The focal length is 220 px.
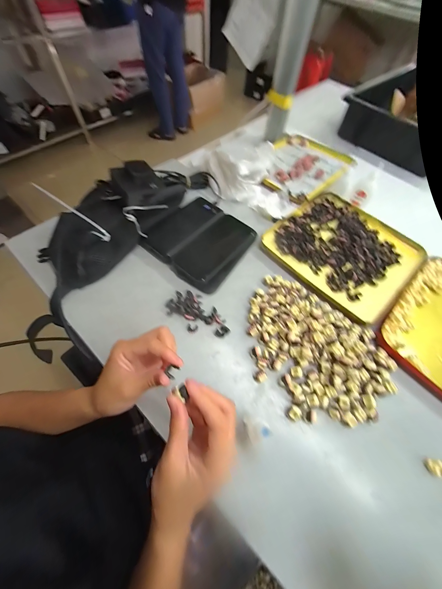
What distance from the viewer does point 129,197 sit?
1.264 ft

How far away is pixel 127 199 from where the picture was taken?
0.39 m

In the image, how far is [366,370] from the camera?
315 millimetres

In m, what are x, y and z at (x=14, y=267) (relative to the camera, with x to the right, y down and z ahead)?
(-1.191, -0.158, 1.271)

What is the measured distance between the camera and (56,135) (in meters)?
1.81

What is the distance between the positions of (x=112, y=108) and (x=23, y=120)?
708mm

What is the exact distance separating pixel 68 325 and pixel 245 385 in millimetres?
283

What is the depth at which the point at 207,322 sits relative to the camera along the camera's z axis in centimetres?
34.3

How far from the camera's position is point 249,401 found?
29.5 cm

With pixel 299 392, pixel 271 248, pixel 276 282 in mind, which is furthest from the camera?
pixel 271 248

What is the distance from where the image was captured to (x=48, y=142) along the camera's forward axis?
1.72 m

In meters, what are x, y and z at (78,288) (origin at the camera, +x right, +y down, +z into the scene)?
(-0.230, -0.009, 0.357)

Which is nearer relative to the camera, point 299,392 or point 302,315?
point 299,392

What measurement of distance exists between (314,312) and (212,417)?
229 millimetres

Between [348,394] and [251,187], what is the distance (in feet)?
1.38

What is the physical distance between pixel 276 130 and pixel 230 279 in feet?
1.59

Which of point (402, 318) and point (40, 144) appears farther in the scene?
point (40, 144)

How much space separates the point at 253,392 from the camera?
300 mm

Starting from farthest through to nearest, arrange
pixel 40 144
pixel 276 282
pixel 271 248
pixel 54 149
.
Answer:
pixel 54 149 → pixel 40 144 → pixel 271 248 → pixel 276 282

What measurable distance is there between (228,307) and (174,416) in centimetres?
19.5

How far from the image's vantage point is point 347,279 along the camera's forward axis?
0.39 meters

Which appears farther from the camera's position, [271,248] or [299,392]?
[271,248]

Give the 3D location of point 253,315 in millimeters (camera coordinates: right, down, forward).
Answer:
(51, 32, 341)
